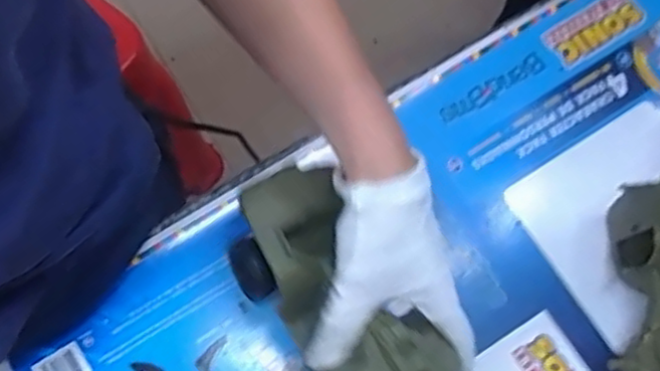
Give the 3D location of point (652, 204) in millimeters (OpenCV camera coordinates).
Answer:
(220, 15, 507)

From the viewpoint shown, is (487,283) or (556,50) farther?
(556,50)

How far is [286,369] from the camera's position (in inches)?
19.87

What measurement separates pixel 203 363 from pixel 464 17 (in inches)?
44.19

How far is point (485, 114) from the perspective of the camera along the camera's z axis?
58.7 centimetres

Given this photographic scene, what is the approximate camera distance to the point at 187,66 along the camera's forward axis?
0.872 meters

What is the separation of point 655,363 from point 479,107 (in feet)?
0.758

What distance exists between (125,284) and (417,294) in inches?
8.95

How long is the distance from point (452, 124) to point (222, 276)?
221mm

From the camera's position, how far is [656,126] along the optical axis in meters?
0.609

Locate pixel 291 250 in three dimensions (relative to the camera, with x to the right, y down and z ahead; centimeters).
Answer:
(-2.3, 3.9, 41.3)

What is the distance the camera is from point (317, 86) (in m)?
0.391

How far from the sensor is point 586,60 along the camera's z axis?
2.001 ft

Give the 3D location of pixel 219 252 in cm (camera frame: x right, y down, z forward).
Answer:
(-8.5, 5.2, 52.9)

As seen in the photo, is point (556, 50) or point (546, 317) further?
point (556, 50)

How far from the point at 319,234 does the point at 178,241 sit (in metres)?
0.149

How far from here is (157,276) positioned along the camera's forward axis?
518mm

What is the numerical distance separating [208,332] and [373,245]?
18.0 cm

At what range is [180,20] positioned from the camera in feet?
2.828

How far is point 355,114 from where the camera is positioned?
38.7 cm
